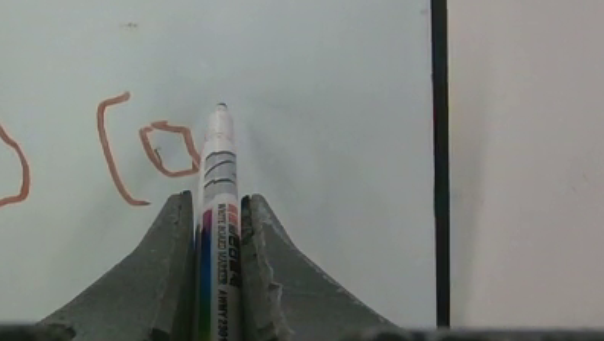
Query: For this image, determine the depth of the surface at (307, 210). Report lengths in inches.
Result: 9.7 in from the camera.
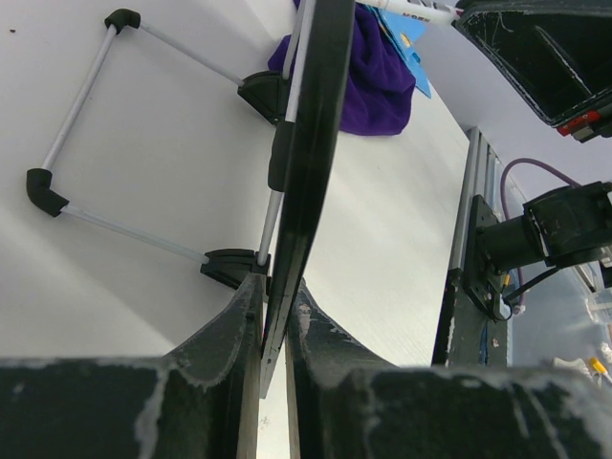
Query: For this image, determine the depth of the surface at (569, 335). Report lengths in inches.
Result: 28.8 in from the camera.
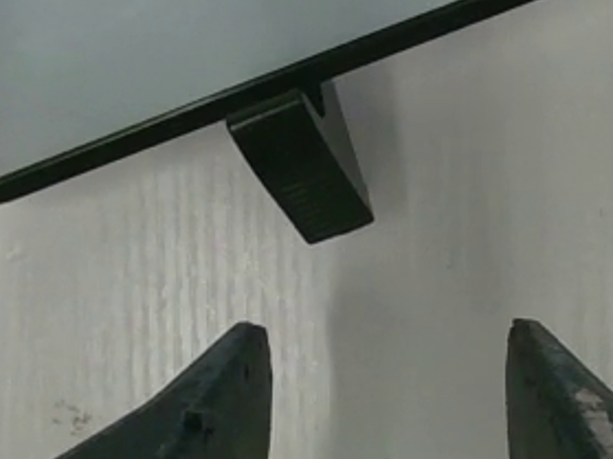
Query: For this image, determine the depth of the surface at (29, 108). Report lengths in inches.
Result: 6.1 in from the camera.
